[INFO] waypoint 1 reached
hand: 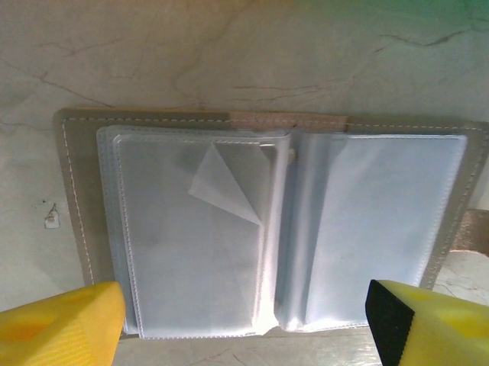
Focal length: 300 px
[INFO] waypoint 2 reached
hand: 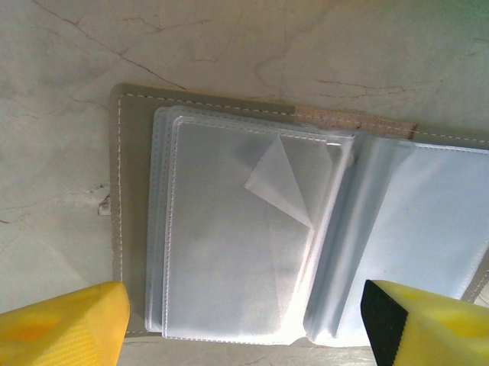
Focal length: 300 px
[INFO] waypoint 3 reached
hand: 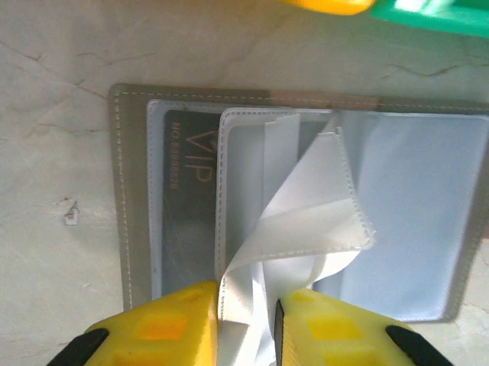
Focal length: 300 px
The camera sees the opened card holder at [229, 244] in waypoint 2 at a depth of one hundred twelve millimetres.
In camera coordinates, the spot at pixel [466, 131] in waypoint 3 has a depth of one hundred twenty-six millimetres.
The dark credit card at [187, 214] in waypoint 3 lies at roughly one hundred twenty-three millimetres from the camera.
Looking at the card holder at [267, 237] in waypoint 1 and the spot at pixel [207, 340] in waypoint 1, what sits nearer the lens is the card holder at [267, 237] in waypoint 1.
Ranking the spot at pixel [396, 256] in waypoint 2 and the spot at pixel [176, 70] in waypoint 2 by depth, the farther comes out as the spot at pixel [396, 256] in waypoint 2.
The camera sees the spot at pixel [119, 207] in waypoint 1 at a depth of one hundred fifteen millimetres.
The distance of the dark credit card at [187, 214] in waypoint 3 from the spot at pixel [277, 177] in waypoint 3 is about forty millimetres.
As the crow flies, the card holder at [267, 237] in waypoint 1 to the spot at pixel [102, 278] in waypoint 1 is seventy-four millimetres.
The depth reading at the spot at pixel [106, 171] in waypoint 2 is one hundred six millimetres.
